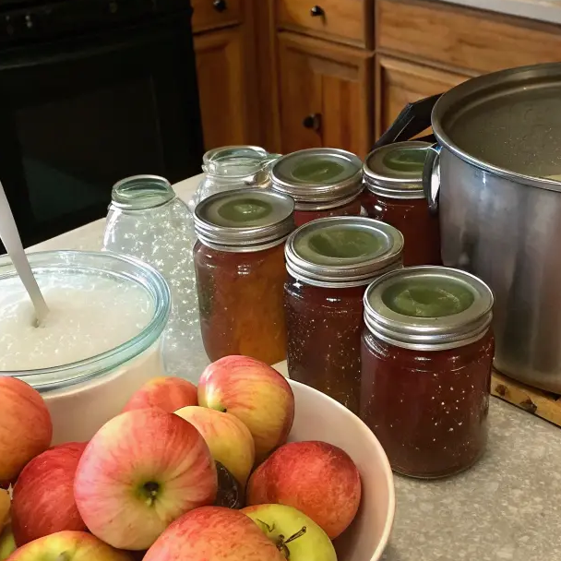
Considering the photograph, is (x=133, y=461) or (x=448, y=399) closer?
(x=133, y=461)

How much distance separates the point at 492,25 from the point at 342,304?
149 centimetres

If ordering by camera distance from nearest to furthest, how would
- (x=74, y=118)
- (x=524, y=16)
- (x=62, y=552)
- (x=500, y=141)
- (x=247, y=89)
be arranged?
(x=62, y=552)
(x=500, y=141)
(x=524, y=16)
(x=74, y=118)
(x=247, y=89)

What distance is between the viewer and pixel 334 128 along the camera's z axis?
2649mm

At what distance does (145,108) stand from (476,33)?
0.94 meters

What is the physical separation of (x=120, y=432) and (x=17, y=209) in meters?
1.93

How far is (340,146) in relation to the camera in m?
2.65

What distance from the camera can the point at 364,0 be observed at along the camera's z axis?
2.33 meters

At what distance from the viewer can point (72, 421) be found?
2.28 ft

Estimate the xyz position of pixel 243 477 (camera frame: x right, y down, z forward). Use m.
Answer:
(-0.02, 0.13, 0.62)

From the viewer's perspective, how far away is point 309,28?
2.54 metres

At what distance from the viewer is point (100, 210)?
2542mm

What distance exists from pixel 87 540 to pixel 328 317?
287mm

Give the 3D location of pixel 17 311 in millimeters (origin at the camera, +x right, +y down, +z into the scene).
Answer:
(-222, 26, 793)

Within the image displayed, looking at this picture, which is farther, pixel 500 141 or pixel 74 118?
pixel 74 118

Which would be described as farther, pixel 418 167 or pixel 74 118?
pixel 74 118

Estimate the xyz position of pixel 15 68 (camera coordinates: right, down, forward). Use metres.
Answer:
(-0.63, -0.50, 2.21)

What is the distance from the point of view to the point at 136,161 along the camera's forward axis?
101 inches

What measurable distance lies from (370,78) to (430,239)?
5.28 ft

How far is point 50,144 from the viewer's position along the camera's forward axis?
2366mm

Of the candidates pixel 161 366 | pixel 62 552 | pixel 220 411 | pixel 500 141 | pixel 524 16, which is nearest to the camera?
pixel 62 552

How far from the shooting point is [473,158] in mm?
715

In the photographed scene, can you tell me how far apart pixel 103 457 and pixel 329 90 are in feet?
7.12
